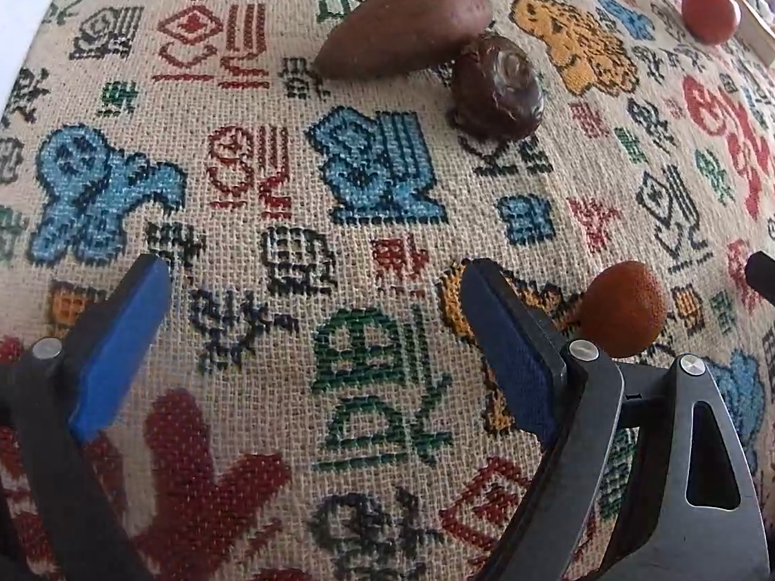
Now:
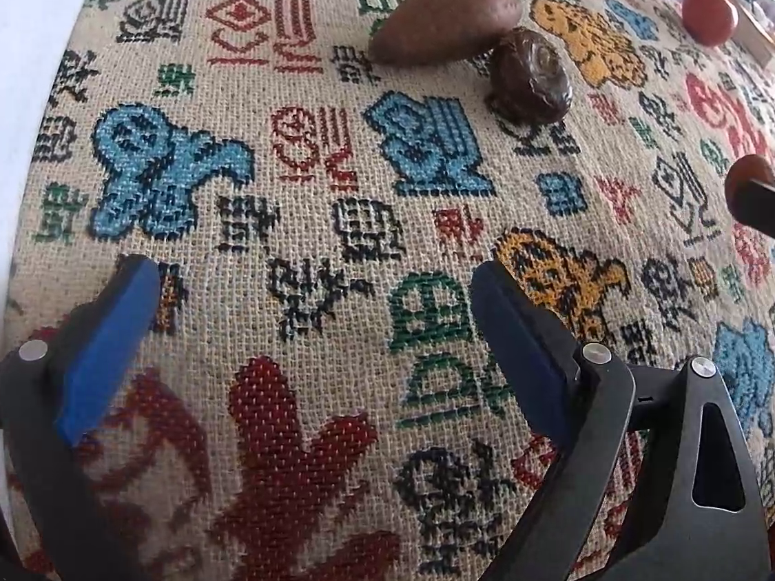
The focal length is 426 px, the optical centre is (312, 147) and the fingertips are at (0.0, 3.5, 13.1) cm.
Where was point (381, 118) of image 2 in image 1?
[325, 137]
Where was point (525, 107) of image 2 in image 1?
[488, 122]
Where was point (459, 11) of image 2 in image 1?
[415, 17]
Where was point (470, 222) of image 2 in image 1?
[414, 253]
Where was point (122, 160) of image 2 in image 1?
[61, 183]
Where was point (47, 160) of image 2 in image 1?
out of view
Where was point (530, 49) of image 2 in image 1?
[496, 58]
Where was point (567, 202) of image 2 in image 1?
[532, 229]
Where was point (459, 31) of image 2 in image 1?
[414, 39]
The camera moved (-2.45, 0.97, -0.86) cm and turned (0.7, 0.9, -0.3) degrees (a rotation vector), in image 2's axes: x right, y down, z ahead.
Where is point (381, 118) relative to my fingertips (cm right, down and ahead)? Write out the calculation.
Match in image 1: (325, 137)
Lens distortion: small
Corrected for the turn = (325, 137) rotated by (-0.7, -0.9, 0.3) degrees = (318, 142)
Shift in x = 318 − 381 = -63 px
Pixels from centre = 318 − 312 = 6 px
Depth = (focal length × move right − pixels from centre × move ahead) ÷ shift = (426 × (-2.45) − 6 × (-0.86)) ÷ (-63) = (-1043.7 − (-5.16)) ÷ (-63) = -1038.54 ÷ (-63) = 16.5 cm
Right of the camera = (x − centre x) × depth ÷ focal length = (381 − 312) × 16.5 ÷ 426 = 2.7 cm
Down from the camera = (y − centre y) × depth ÷ focal length = (118 − 147) × 16.5 ÷ 426 = -1.1 cm
From the fingertips = (right, down, depth) − fingertips = (2.7, -1.1, 16.5) − (0.0, 3.5, 13.1) = (2.7, -4.6, 3.4) cm
Between the fingers? no
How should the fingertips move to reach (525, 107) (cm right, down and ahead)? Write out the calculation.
Match in image 1: (488, 122)
Lens distortion: too large to triangulate
Depth ≈ 16.3 cm
Right of the camera ≈ 8.9 cm
Down from the camera ≈ -1.7 cm
From the fingertips = (right, down, depth) − fingertips = (8.9, -1.7, 16.3) − (0.0, 3.5, 13.1) = (8.9, -5.2, 3.2) cm
Between the fingers? no
